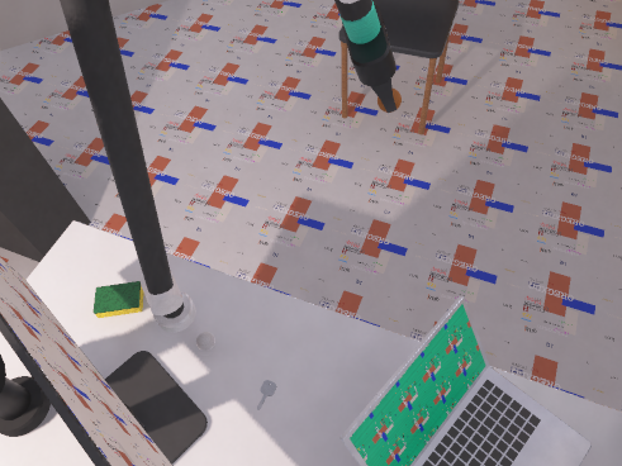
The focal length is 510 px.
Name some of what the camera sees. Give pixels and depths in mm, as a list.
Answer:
- laptop (463,440): 906 mm
- sponge (118,299): 1086 mm
- monitor (76,393): 556 mm

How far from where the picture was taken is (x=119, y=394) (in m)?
0.992

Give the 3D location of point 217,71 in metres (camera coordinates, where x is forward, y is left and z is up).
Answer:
(2.757, 0.503, 0.871)

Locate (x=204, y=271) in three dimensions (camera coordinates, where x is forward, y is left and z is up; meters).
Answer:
(1.143, 0.236, -0.086)

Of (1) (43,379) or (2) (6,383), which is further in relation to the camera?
(2) (6,383)

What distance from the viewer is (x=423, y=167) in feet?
7.552

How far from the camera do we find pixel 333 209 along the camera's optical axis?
2.203 meters

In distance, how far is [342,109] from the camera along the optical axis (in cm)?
246.1

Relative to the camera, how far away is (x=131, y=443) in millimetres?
611

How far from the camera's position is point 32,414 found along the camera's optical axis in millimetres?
956

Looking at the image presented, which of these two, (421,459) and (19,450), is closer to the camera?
(421,459)

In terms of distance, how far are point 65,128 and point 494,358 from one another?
2254 millimetres

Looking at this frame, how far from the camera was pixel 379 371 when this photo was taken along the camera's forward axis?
99.5cm

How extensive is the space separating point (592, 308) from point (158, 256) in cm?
166.1

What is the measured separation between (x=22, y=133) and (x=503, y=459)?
175.7 cm

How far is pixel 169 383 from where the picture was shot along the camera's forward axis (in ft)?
3.275

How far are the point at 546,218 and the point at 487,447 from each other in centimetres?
145.6

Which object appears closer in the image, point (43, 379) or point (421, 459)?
point (43, 379)
